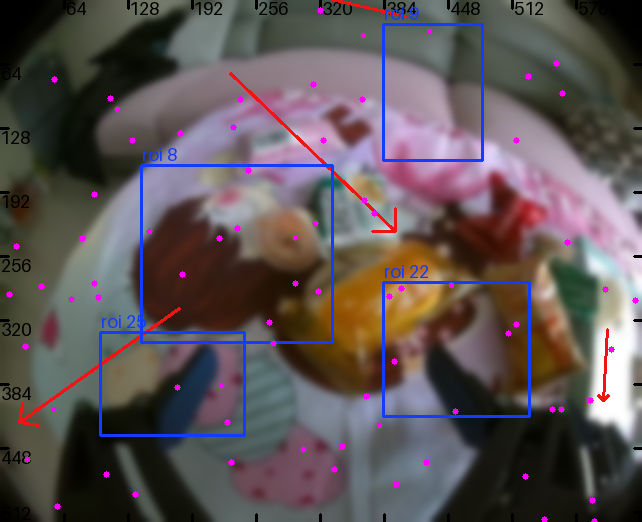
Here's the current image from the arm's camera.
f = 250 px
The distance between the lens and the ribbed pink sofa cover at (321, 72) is 42.2 centimeters.
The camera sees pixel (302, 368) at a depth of 14.0 centimeters.
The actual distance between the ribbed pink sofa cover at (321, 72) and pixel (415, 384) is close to 60.6 centimeters.
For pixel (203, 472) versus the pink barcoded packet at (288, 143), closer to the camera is pixel (203, 472).
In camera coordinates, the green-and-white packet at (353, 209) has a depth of 17.1 centimeters.
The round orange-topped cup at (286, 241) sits 16.3 centimeters from the camera.
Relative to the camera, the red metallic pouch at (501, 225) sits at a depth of 15.2 centimeters.
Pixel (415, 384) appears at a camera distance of 13.3 centimeters.
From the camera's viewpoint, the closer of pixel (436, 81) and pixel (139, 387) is pixel (139, 387).
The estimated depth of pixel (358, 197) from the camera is 17.6 centimeters.
